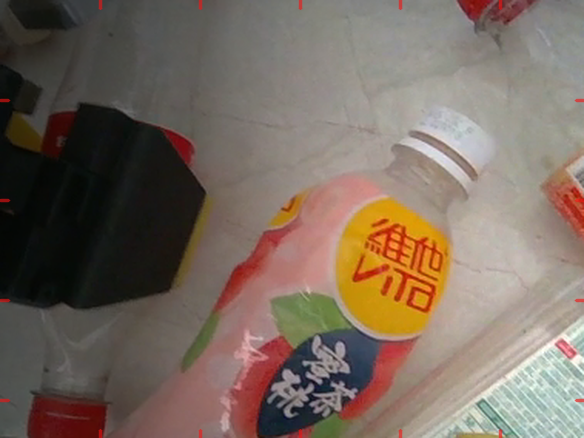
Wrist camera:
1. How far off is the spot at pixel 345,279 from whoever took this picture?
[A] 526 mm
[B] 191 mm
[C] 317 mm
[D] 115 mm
[B] 191 mm
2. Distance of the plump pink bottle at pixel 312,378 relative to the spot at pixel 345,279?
34 mm.
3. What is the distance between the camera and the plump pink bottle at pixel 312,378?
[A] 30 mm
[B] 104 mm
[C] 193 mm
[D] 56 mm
[C] 193 mm
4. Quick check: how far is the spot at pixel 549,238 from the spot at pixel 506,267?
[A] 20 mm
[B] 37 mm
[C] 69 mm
[A] 20 mm
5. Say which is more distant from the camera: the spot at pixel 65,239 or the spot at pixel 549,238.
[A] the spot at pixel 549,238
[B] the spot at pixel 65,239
[A] the spot at pixel 549,238
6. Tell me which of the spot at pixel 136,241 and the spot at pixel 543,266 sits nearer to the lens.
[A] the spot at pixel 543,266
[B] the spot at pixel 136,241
[B] the spot at pixel 136,241
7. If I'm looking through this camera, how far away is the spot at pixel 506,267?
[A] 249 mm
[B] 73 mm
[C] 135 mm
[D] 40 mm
[A] 249 mm
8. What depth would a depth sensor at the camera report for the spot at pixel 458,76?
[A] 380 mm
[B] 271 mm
[B] 271 mm
